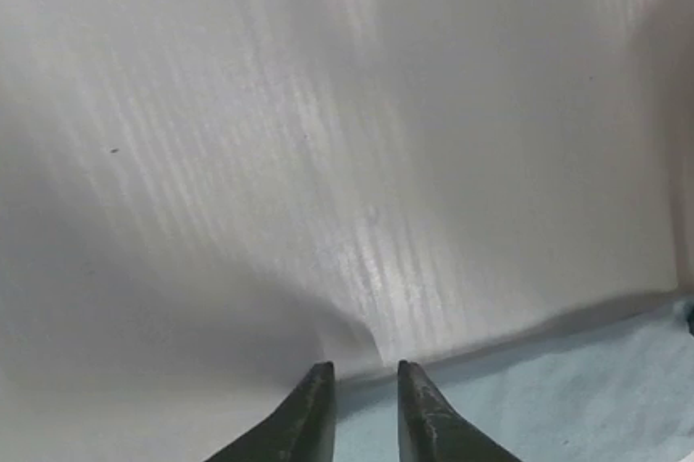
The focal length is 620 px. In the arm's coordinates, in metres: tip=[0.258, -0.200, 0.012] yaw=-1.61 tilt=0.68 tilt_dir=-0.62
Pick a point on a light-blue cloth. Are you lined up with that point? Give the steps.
Light-blue cloth: pixel (599, 408)
Spot straight below the gripper: (352, 367)
Offset right in the image ≈ 0.082 m
Offset up in the image ≈ -0.030 m
Image right, in the arm's axes = (cos(yaw), sin(yaw)) = (cos(-1.61), sin(-1.61)) = (-0.039, -0.999)
Image up, in the arm's axes = (-sin(yaw), cos(yaw)) = (0.999, -0.039)
Move = offset right × image right + offset up × image up = 0.082 × (-0.039, -0.999) + (-0.030) × (0.999, -0.039) = (-0.033, -0.081) m
Goal = tip + move = (0.258, -0.200) + (-0.033, -0.081) = (0.225, -0.281) m
Length of the move = √((-0.033)² + (-0.081)²) = 0.087 m
Lined up (within 0.02 m)? 0.087 ≥ 0.02, so no
